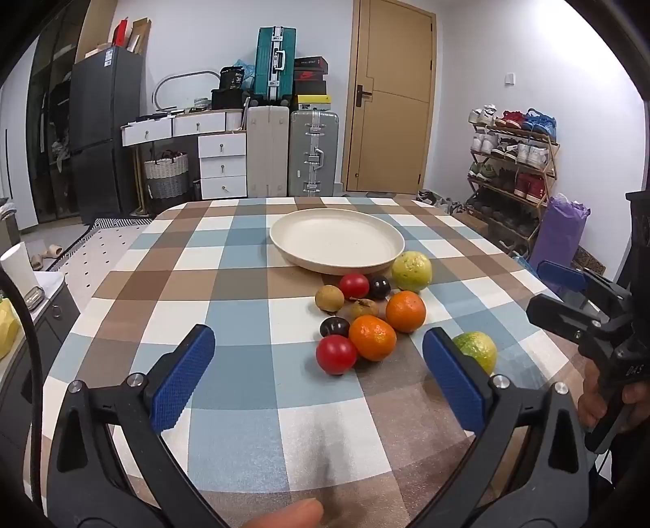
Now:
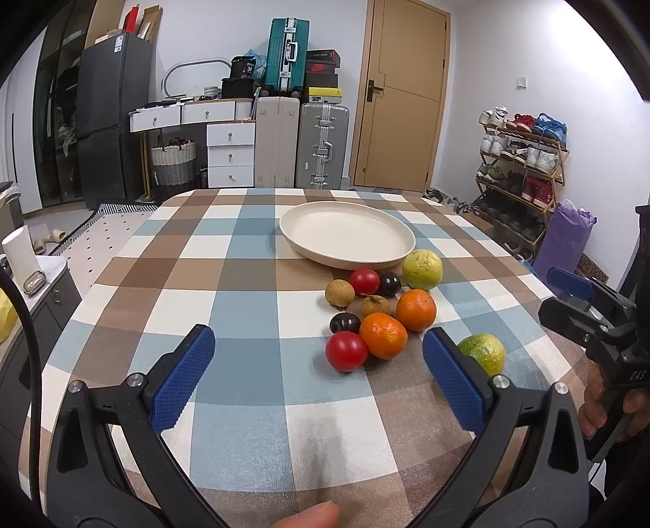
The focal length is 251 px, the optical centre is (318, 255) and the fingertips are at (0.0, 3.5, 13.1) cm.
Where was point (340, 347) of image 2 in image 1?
[329, 351]
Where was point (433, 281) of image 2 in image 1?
[422, 282]
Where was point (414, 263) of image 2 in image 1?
[403, 266]
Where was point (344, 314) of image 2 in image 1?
[334, 318]
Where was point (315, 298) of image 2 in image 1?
[305, 304]
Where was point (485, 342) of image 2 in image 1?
[475, 340]
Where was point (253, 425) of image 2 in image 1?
[248, 428]
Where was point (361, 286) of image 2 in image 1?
[351, 291]
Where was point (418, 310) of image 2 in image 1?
[407, 312]
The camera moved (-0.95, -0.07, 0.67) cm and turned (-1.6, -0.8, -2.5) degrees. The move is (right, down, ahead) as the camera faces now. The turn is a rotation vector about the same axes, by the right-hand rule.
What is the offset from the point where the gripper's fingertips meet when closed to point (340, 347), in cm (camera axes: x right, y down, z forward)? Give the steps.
Match in image 1: (329, 351)
Lens distortion: small
Without the rotation = (329, 351) rotated by (1.6, 0.8, 2.5) degrees = (328, 344)
Parallax in x = 328 - 340 = -12 px
Pixels from centre = 328 - 318 = 10 px
Depth = (focal length × move right - pixels from centre × move ahead) / parallax = (251 × (-0.95) - 10 × 0.67) / (-12) = (-238.45 - 6.7) / (-12) = -245.15 / (-12) = 20.4 cm
Right of the camera ≈ 1.9 cm
Down from the camera ≈ 7.9 cm
Offset = (right, down, depth) - fingertips = (1.9, 7.9, 20.4) - (0.0, 3.5, 13.1) = (1.9, 4.4, 7.3) cm
If I closed now, would that point be between the fingertips? no
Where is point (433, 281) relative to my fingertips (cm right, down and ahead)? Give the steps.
Match in image 1: (422, 282)
Lens distortion: small
Without the rotation = (422, 282) rotated by (1.6, 0.8, 2.5) degrees = (425, 280)
Parallax in x = 425 - 433 = -8 px, too small to triangulate
Estimated depth ≈ 30.1 cm
Right of the camera ≈ 15.0 cm
Down from the camera ≈ 3.4 cm
Offset = (right, down, depth) - fingertips = (15.0, 3.4, 30.1) - (0.0, 3.5, 13.1) = (15.0, -0.1, 17.0) cm
If I closed now, would that point be between the fingertips? no
